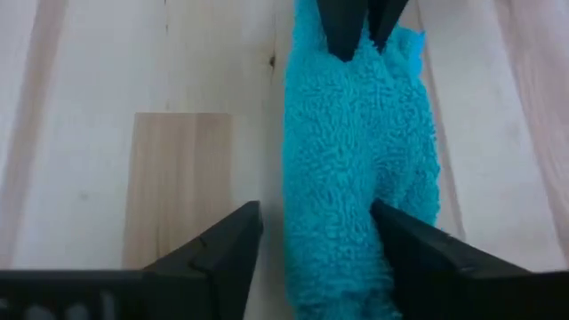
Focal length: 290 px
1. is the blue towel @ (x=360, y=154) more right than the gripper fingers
Yes.
